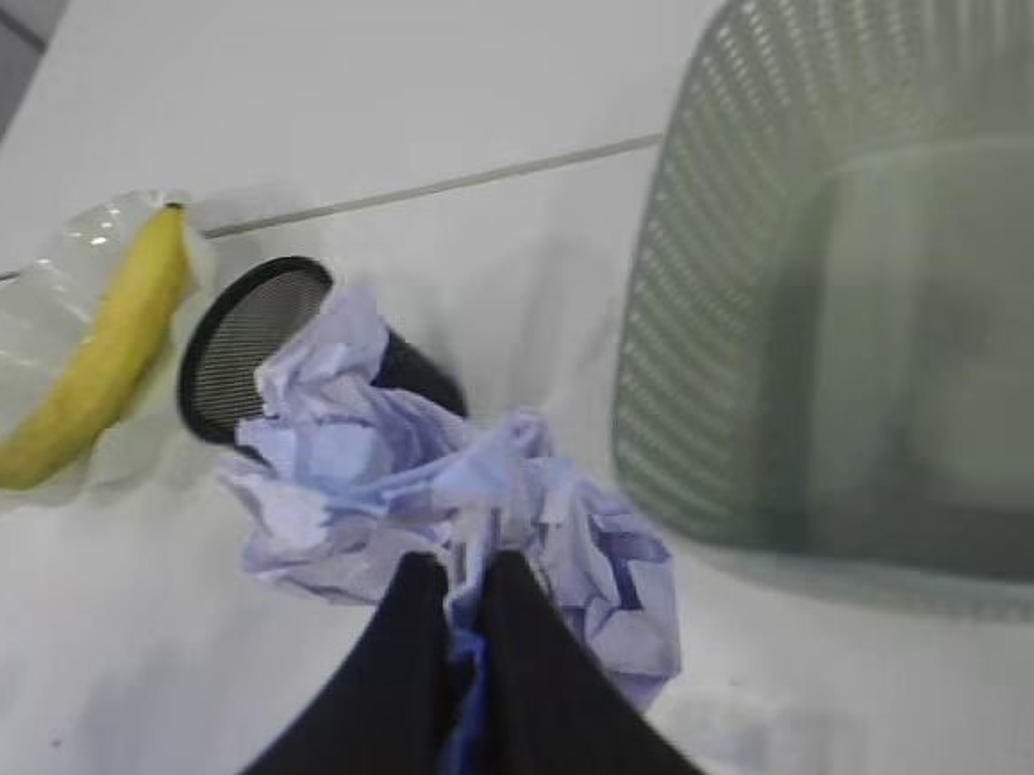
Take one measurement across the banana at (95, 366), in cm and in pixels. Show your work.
Actual span ≈ 17.3 cm
Endpoints: (2, 488), (187, 247)
Span in pixels = √((187 − 2)² + (488 − 247)²) = 304 px
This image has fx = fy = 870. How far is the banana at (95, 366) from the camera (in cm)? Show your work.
Depth = focal length × actual span / span in pixels = 870 × 17.3 / 304 = 49.5 cm
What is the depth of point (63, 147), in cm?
78.8
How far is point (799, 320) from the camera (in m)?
0.337
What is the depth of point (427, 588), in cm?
10.1
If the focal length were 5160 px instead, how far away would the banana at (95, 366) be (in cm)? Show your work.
Depth = focal length × actual span / span in pixels = 5160 × 17.3 / 304 = 293.6 cm
